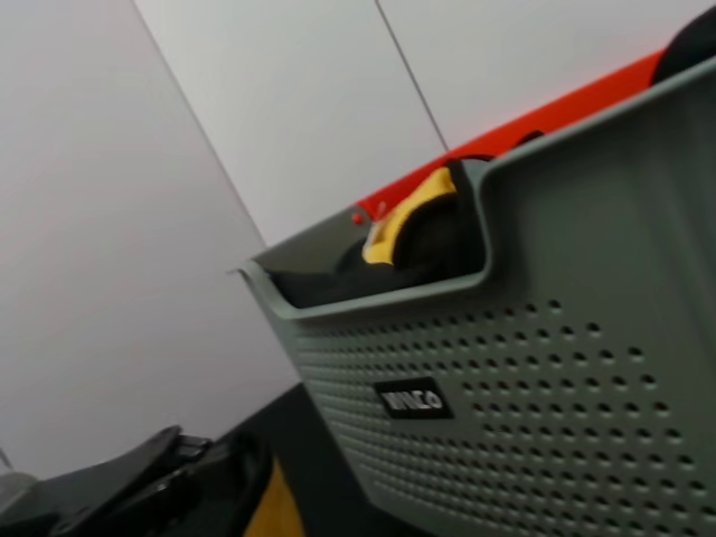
From the look of it, the storage box at pixel (538, 368) is 262 mm from the camera.
For pixel (313, 120) versus pixel (329, 267), the deeper object is pixel (313, 120).
Taking depth into account, pixel (651, 210) and pixel (345, 157) are 582 mm apart.
Going straight from pixel (67, 24) to the storage box at pixel (538, 368) covers 798 mm.
From the viewpoint of this photo, pixel (178, 376) is 846 mm away.
Looking through the camera, pixel (345, 157) is about 761 mm away.
Of pixel (651, 210) and pixel (67, 24), the one nearer the lens is pixel (651, 210).
